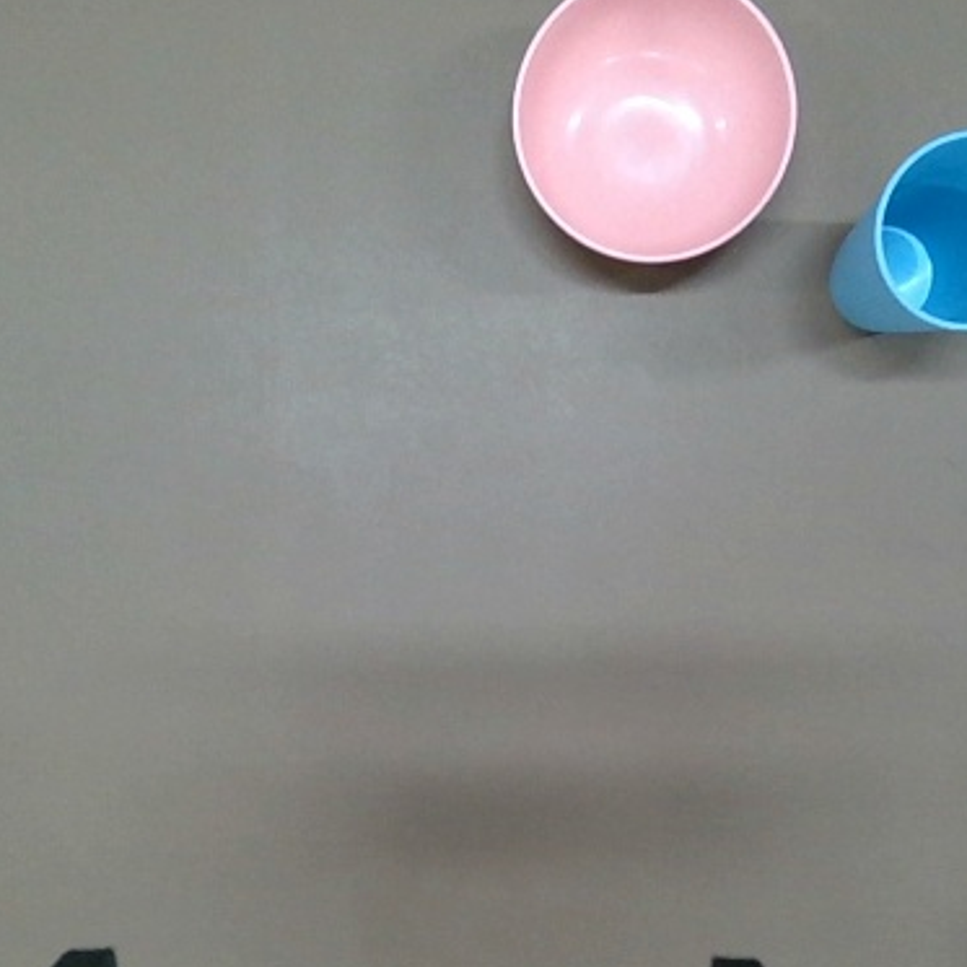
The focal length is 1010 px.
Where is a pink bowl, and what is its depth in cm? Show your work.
Position in the image: (657, 102)
Edges: (514, 125), (794, 125)
Size in pixels = 794 − 514 = 280 px
Physical size ≈ 13.5 cm
Depth = focal length × physical size / size in pixels = 1010 × 13.5 / 280 = 48.7 cm
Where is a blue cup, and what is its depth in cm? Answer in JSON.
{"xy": [963, 239], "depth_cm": 49.4}
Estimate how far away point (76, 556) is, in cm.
55.9
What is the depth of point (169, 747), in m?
0.574
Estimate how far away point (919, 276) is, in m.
0.525
